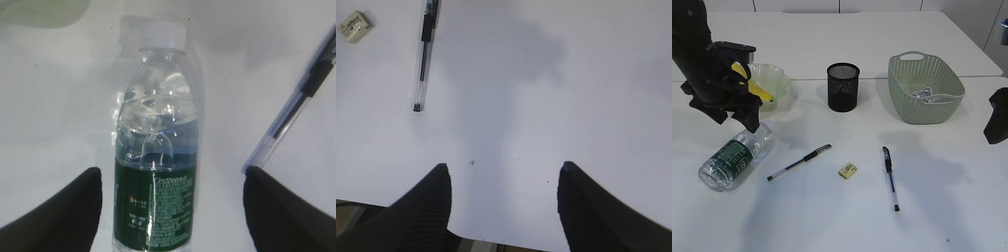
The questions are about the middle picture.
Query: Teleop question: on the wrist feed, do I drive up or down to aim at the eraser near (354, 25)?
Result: Up.
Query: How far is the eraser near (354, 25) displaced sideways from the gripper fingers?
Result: Left: 166 millimetres.
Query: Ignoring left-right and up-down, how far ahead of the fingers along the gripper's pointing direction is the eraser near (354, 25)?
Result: Around 220 millimetres.
